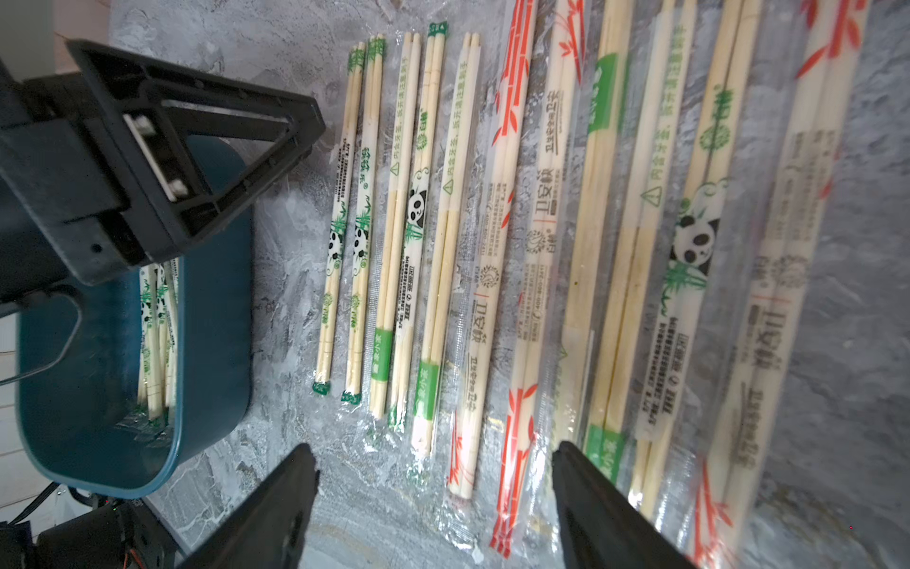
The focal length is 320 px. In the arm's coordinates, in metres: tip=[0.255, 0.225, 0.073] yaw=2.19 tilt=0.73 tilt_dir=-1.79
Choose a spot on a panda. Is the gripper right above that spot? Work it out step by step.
Panda: at (693, 242)
Spot straight below the gripper: (505, 406)
Gap right in the picture: about 0.069 m
Gap up in the picture: about 0.065 m
Picture right, in the arm's axes = (cos(yaw), sin(yaw)) = (cos(2.19), sin(2.19)) = (-0.580, 0.814)
Picture up, in the arm's axes = (-sin(yaw), cos(yaw)) = (-0.814, -0.580)
Move = gap right * picture right + gap up * picture up = 0.069 * (-0.580, 0.814) + 0.065 * (-0.814, -0.580) = (-0.093, 0.018) m
Goal = tip + move = (0.255, 0.225) + (-0.093, 0.018) = (0.162, 0.243) m
Distance to move = sqrt((-0.093)^2 + 0.018^2) = 0.095 m
Lined up (within 0.02 m)? 0.095 >= 0.02, so no
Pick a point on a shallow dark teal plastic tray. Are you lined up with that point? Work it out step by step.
Shallow dark teal plastic tray: at (86, 453)
Spot straight below the gripper: (505, 406)
Gap right in the picture: about -0.301 m
Gap up in the picture: about -0.064 m
Picture right, in the arm's axes = (cos(yaw), sin(yaw)) = (cos(2.19), sin(2.19)) = (-0.580, 0.814)
Picture up, in the arm's axes = (-sin(yaw), cos(yaw)) = (-0.814, -0.580)
Move = gap right * picture right + gap up * picture up = -0.301 * (-0.580, 0.814) + (-0.064) * (-0.814, -0.580) = (0.227, -0.208) m
Goal = tip + move = (0.255, 0.225) + (0.227, -0.208) = (0.482, 0.017) m
Distance to move = sqrt(0.227^2 + (-0.208)^2) = 0.308 m
Lined up (within 0.02 m)? 0.308 >= 0.02, so no
